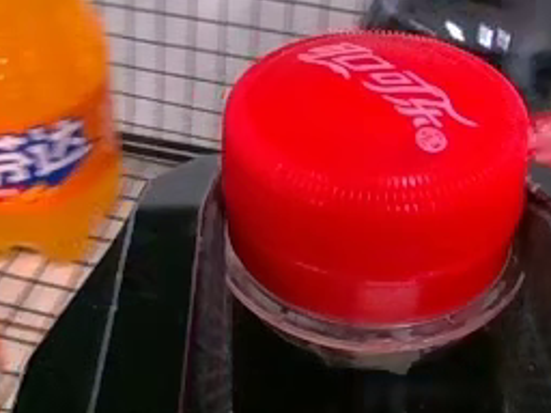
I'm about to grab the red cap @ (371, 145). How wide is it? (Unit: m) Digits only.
0.028
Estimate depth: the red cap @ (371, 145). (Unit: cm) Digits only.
7.7
